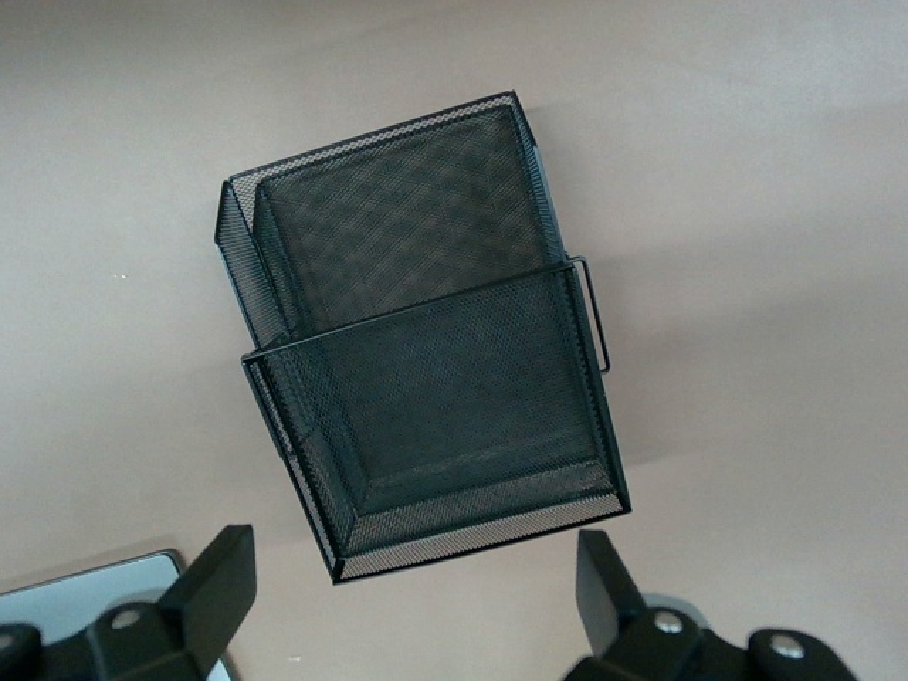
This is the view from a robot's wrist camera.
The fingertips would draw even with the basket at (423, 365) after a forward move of 0.389 m.
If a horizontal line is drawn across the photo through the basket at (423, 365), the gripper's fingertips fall below it.
